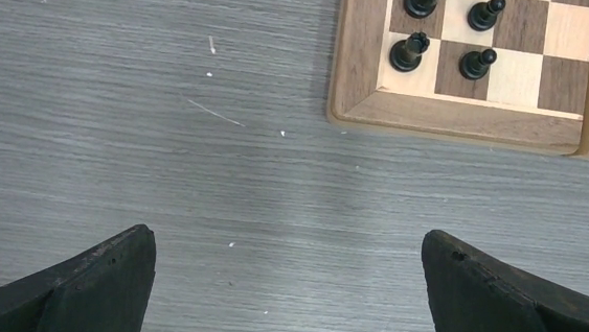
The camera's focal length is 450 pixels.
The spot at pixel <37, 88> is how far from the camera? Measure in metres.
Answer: 0.265 m
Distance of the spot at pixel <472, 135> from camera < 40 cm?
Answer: Yep
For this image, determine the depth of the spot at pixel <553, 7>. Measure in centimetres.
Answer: 25.8 cm
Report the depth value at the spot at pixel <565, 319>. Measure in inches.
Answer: 2.8 in
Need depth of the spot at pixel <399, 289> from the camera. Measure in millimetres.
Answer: 272 mm
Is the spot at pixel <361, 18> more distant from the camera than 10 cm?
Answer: Yep
